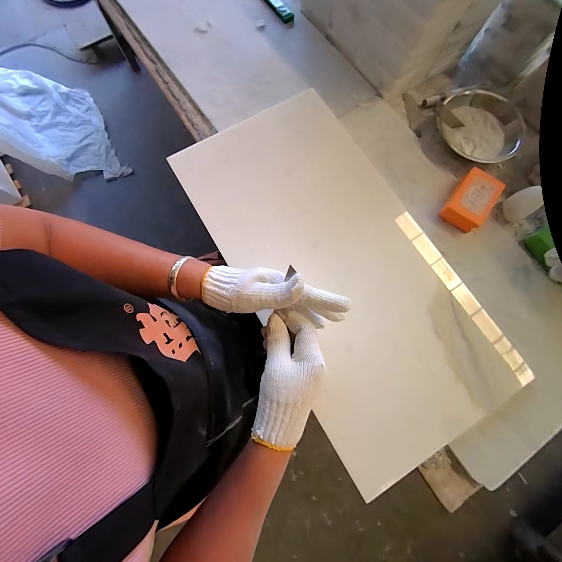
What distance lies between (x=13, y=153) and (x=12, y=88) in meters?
0.71

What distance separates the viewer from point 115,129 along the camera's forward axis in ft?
4.93

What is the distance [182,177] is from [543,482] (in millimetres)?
1937

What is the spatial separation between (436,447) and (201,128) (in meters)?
0.66

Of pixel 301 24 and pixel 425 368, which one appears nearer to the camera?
pixel 425 368

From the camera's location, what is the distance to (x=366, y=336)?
41.4 cm

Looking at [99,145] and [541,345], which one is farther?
[99,145]

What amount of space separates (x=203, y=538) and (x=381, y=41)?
0.75m

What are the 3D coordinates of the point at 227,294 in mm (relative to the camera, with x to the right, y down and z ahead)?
(-60, 15, 289)

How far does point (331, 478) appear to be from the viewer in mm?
1088

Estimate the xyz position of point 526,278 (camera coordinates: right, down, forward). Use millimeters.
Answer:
(406, -4, 419)

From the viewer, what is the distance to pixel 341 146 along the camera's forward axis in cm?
45.9

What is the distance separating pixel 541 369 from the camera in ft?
1.27

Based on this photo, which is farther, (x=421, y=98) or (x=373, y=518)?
(x=373, y=518)

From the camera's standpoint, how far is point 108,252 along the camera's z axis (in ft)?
0.95

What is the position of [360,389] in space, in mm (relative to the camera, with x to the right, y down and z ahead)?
(118, 161, 374)

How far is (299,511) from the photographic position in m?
1.08

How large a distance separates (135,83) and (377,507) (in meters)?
2.59

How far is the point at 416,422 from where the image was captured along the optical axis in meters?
0.35

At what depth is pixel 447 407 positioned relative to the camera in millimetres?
353

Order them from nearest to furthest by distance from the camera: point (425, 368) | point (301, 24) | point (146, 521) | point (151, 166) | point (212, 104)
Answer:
point (146, 521), point (425, 368), point (212, 104), point (301, 24), point (151, 166)

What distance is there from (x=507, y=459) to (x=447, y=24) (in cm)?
67.5

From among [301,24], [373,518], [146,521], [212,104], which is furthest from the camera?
[373,518]
